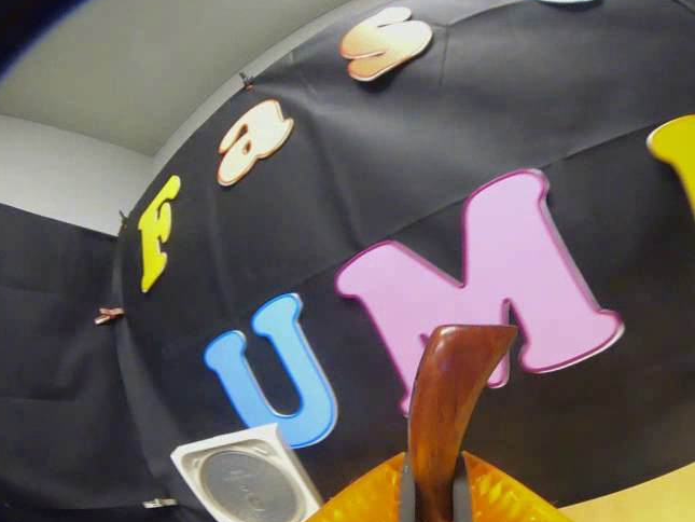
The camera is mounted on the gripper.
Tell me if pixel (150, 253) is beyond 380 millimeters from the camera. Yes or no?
Yes

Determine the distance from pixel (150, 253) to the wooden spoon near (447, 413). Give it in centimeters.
104 centimeters

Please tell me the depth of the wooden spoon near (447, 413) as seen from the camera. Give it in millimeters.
96 millimeters

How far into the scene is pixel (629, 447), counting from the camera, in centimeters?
33 centimeters

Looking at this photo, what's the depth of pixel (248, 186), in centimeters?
74 centimeters

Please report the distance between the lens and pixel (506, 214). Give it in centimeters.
45 centimeters

